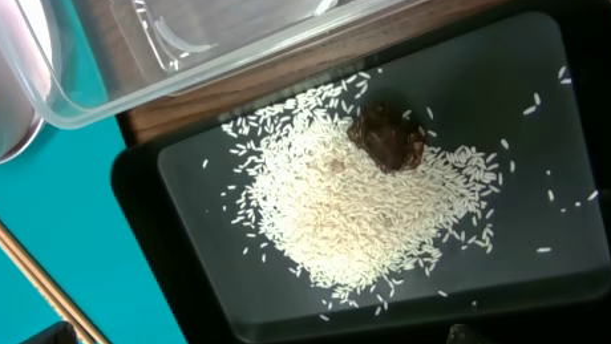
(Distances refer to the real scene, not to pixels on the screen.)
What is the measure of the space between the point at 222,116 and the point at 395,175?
4.39 inches

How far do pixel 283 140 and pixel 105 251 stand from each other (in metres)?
0.181

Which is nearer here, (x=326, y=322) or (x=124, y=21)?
(x=124, y=21)

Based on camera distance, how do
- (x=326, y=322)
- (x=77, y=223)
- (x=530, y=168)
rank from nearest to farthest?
(x=530, y=168), (x=326, y=322), (x=77, y=223)

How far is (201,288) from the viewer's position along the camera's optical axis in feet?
1.027

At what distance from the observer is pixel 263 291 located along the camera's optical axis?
31.1 cm

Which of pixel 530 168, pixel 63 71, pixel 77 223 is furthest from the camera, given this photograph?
pixel 77 223

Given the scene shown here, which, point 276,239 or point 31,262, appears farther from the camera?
point 31,262

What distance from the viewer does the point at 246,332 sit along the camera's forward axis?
12.89 inches

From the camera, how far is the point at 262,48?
158 millimetres

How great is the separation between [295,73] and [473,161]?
113mm

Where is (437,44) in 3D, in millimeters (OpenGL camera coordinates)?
(68, 67, -237)

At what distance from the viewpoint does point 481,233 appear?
0.264 m

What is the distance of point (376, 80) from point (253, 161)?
0.300ft

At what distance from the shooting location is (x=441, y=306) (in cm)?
28.4

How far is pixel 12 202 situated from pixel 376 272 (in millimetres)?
301

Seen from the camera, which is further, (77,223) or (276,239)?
(77,223)

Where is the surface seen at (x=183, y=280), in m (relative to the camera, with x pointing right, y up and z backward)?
(-0.087, -0.078, -0.300)

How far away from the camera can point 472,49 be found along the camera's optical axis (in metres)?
0.235

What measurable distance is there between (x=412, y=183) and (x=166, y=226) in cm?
16.8

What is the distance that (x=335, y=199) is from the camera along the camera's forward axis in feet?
0.898

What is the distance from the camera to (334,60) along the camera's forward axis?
25.2 cm

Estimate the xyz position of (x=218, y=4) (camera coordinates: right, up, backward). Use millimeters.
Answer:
(-51, 97, -250)
